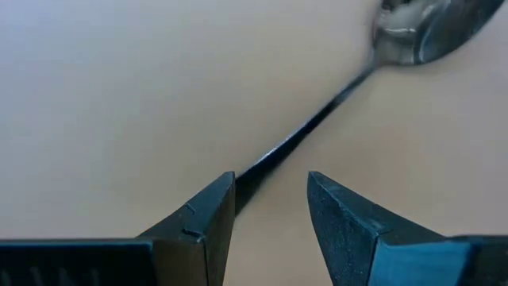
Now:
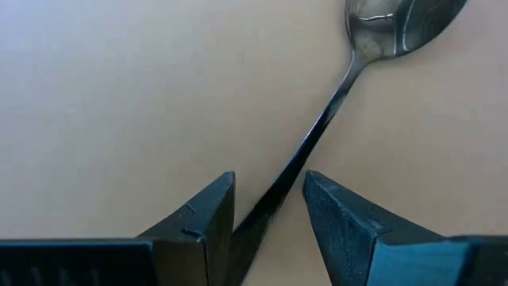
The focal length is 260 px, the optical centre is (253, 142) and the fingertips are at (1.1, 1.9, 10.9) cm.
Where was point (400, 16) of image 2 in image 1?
[420, 31]
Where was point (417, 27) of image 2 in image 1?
[437, 41]
